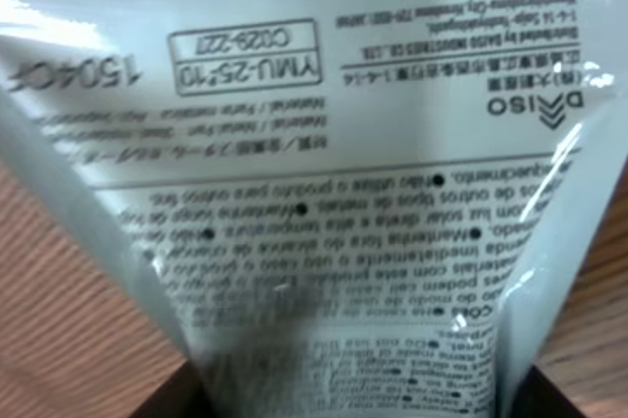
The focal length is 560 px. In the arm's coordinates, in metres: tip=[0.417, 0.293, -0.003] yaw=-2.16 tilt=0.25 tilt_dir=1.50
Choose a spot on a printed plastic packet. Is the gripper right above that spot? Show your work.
Printed plastic packet: at (312, 117)
Spot straight below the gripper: (361, 371)
Gap right in the image ~ -0.003 m
Gap up in the image ~ 0.052 m
Image right, in the arm's axes = (cos(yaw), sin(yaw)) = (cos(-2.16), sin(-2.16)) = (-0.556, -0.831)
Image up, in the arm's axes = (-sin(yaw), cos(yaw)) = (0.831, -0.556)
Move = gap right * image right + gap up * image up = -0.003 * (-0.556, -0.831) + 0.052 * (0.831, -0.556) = (0.045, -0.026) m
Goal = tip + move = (0.417, 0.293) + (0.045, -0.026) = (0.462, 0.267) m
Length of the move = sqrt(0.045**2 + (-0.026)**2) = 0.052 m
Lined up (within 0.02 m)? 0.052 >= 0.02, so no
